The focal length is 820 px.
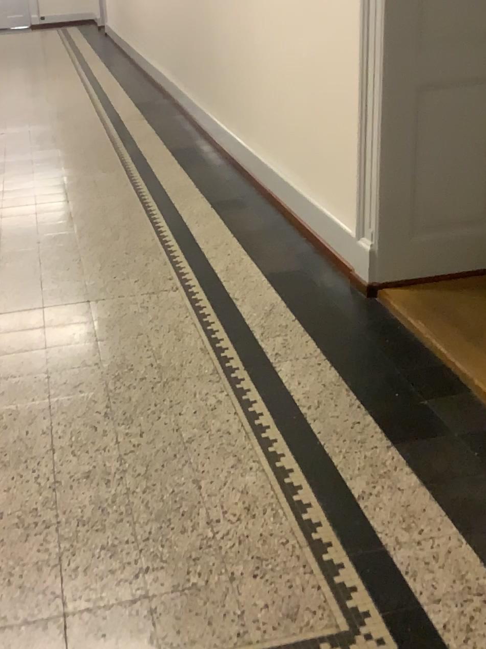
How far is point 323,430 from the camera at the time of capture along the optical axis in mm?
2592

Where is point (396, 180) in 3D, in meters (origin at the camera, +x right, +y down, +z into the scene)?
(0.61, -0.57, 3.24)

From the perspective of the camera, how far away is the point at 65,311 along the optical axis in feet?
11.4

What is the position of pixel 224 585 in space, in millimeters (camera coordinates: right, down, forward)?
(-48, 631, 2011)

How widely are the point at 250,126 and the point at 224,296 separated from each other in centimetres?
174

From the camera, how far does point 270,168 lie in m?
4.69

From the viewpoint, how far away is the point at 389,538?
7.00 feet

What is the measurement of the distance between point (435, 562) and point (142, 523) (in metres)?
0.76

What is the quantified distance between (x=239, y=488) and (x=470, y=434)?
74 centimetres

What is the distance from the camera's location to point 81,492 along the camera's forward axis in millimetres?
2346

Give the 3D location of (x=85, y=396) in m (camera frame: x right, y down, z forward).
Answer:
(-0.55, 0.25, 2.84)

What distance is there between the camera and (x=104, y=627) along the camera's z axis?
1.89 meters

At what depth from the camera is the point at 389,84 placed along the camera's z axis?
3.05 m

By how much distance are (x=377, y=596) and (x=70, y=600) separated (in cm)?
73

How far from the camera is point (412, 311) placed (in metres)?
3.31

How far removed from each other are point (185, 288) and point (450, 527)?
6.07ft

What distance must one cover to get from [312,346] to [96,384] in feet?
2.70

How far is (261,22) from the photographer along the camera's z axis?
4.32 meters
